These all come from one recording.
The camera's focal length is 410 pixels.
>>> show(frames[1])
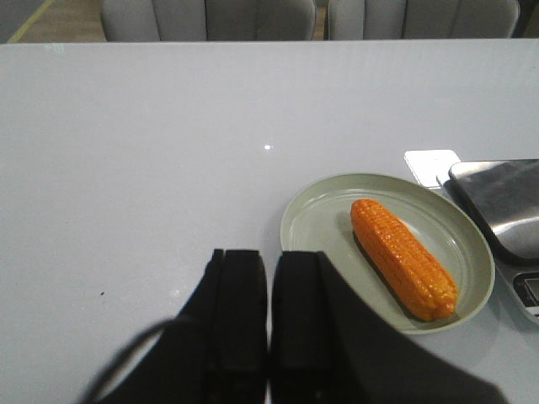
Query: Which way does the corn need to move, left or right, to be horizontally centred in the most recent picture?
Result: left
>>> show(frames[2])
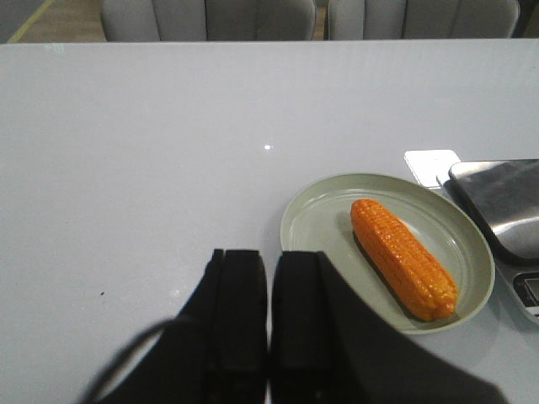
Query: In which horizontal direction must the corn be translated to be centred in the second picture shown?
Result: left
